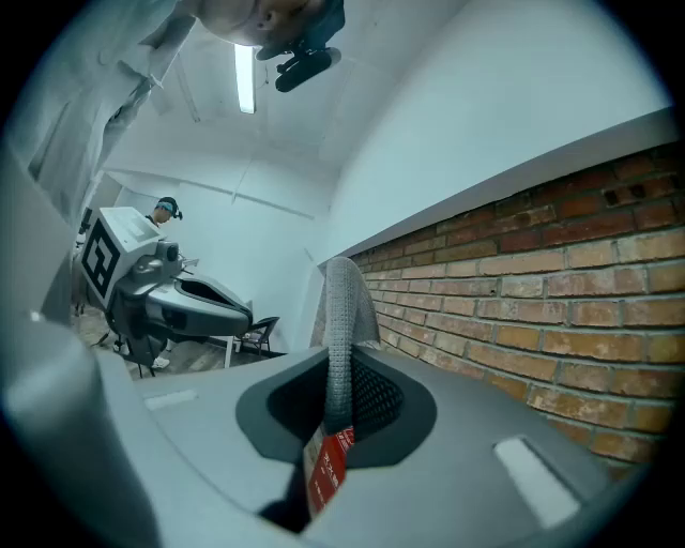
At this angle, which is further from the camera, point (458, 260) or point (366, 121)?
point (366, 121)

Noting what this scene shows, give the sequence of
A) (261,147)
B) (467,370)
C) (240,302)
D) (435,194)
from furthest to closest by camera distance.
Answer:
(261,147)
(435,194)
(467,370)
(240,302)

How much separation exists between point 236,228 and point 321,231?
4.042 ft

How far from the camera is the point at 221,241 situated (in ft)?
6.260

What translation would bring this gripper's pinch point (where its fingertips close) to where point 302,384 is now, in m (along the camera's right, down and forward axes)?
(-0.013, 0.005, -0.038)

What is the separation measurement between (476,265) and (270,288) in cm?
219.1

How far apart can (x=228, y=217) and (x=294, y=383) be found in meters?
2.587

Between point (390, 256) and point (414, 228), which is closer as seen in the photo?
point (414, 228)

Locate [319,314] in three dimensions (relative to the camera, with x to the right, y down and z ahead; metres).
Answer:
(-0.297, 0.599, 2.013)

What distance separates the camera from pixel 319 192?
241.5cm

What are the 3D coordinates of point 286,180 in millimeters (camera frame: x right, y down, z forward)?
(-872, -1347, 2258)

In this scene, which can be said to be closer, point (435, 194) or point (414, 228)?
point (435, 194)

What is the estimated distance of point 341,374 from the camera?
8.8 cm

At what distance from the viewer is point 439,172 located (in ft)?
1.418

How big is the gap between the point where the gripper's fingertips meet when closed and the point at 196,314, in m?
0.124

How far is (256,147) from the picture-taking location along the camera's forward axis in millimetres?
2131

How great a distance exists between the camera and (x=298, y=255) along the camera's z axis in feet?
7.335

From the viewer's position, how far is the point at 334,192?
245.9 cm

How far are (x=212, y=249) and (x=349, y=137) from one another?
8.157 ft

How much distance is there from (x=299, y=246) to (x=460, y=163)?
83.79 inches

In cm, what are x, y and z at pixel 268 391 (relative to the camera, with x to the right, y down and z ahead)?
(-2.9, 4.8, 5.1)

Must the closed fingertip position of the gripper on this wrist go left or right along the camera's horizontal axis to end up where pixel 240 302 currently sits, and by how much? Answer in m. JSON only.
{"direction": "left", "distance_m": 0.111}

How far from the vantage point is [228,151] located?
1.981 metres

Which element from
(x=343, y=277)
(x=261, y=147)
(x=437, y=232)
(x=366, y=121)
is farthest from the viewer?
(x=261, y=147)

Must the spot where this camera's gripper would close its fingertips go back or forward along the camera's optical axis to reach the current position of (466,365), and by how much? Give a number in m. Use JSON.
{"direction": "forward", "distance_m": 0.238}

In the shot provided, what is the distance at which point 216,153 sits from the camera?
191.9cm

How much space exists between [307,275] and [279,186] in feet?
4.643
